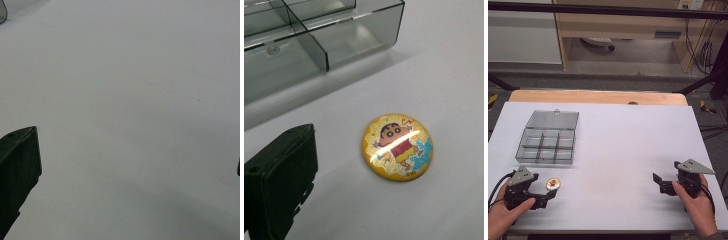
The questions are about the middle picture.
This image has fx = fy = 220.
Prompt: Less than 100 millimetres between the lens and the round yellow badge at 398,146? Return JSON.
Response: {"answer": false}

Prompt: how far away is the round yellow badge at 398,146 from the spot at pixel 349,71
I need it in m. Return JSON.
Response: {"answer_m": 0.074}

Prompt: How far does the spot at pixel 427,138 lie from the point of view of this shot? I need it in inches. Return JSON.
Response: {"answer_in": 5.2}

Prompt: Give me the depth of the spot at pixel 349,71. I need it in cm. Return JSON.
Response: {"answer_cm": 16.9}

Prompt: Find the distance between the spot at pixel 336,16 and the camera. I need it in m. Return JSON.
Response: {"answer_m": 0.194}

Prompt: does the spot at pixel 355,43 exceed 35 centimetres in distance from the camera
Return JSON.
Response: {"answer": false}

